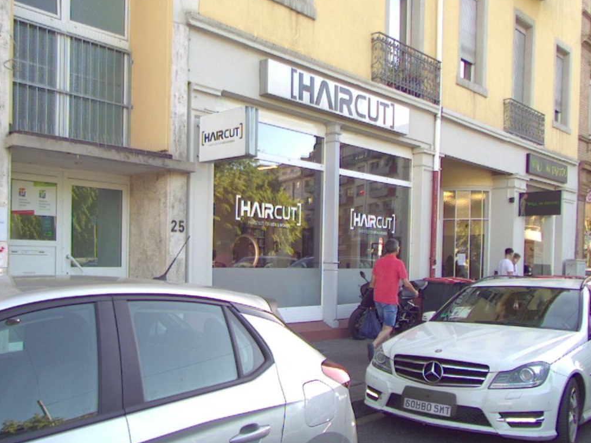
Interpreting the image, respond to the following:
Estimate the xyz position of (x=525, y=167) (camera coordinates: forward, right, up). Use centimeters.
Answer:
(1668, 586, 131)

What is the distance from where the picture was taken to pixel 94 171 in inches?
303

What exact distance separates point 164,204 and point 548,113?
13753mm

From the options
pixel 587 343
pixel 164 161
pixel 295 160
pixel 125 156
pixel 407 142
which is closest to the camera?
pixel 587 343

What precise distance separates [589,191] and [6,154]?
61.2 ft

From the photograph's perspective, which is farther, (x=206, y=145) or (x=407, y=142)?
(x=407, y=142)

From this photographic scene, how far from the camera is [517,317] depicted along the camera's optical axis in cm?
630

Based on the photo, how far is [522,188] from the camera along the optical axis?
653 inches

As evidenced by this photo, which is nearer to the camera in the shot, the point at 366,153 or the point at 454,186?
the point at 366,153

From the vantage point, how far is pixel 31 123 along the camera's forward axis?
6.39 meters

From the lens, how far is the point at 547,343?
5.40 m

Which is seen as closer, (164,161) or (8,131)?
(8,131)

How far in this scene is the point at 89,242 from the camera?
29.3ft

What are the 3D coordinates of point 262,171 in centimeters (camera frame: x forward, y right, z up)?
(1650, -95, 134)

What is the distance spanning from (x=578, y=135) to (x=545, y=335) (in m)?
15.9

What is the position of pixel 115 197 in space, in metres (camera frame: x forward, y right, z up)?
(8.46, -2.68, 0.35)

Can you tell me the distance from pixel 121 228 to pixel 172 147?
4.46 ft

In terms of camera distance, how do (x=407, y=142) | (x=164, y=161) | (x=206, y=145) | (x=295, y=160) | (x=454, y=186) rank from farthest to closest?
1. (x=454, y=186)
2. (x=407, y=142)
3. (x=295, y=160)
4. (x=206, y=145)
5. (x=164, y=161)

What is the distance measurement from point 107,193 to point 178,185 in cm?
152

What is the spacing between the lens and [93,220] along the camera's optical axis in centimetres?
878

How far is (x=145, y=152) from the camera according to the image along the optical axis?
707 cm

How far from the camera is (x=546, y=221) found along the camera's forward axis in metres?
19.5

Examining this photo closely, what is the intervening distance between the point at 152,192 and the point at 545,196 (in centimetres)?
1173
